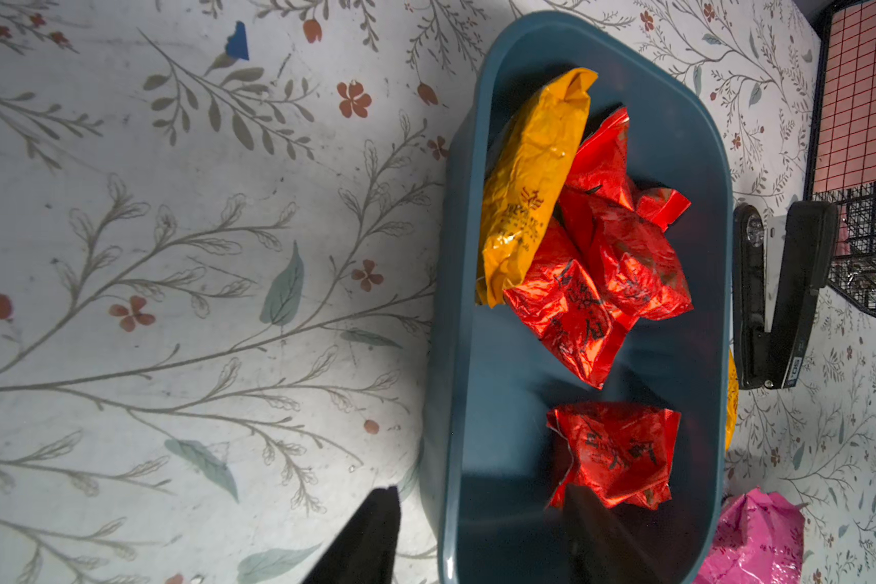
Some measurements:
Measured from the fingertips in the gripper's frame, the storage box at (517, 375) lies 2.4 cm to the right, 3.7 cm down and 10.3 cm forward.
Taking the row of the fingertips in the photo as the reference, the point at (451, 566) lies below it.
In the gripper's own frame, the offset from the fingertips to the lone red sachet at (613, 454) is 7.5 cm to the right, 6.3 cm down and 7.2 cm forward.
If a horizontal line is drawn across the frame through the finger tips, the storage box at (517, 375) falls above it.
